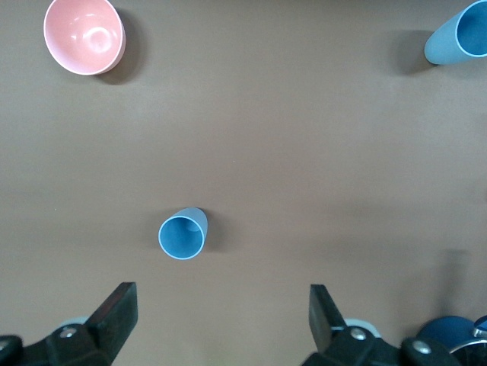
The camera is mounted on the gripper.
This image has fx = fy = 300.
In the direction the gripper is pointing, how far off is the light-blue cup @ column 183, row 232?
(A) 225 mm
(B) 67 mm
(C) 412 mm
(D) 123 mm
=> C
Quick one: is the light-blue cup @ column 183, row 232 leftward of the tool tip?
(A) No
(B) Yes
=> B
